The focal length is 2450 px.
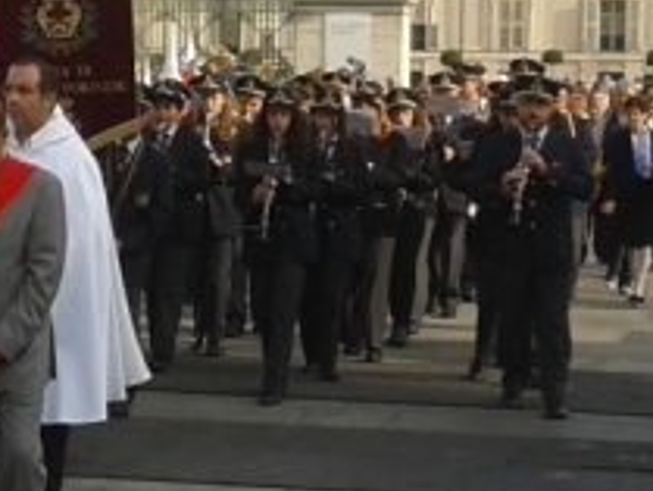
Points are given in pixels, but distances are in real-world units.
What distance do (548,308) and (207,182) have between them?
256 cm

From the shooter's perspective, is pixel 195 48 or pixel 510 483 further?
pixel 195 48

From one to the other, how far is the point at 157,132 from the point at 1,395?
6.58 metres

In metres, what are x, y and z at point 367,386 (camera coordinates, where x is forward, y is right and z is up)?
(13.56, 0.22, -0.77)

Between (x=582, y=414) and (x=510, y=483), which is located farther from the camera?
(x=582, y=414)

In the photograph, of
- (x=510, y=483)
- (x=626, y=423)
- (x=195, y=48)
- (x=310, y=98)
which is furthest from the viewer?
(x=195, y=48)

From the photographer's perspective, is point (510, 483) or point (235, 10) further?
point (235, 10)

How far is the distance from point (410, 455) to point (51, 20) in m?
2.83

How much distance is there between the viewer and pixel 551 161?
1251cm

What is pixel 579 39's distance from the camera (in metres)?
61.8

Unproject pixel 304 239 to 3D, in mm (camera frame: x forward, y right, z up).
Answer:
(13057, -118, 34)

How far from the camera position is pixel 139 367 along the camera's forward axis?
922 cm

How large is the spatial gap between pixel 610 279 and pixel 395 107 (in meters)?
4.88

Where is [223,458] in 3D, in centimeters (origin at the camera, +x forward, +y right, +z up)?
(1089, -46, -94)

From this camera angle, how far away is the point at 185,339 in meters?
15.9

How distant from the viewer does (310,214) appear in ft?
43.2

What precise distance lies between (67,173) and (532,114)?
6118 millimetres

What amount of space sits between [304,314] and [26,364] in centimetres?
640

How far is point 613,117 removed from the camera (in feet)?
58.8

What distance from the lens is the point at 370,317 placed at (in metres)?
14.7

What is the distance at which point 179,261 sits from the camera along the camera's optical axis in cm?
1391

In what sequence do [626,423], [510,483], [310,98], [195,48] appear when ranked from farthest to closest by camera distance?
[195,48]
[310,98]
[626,423]
[510,483]

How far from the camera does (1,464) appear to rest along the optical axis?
7546mm
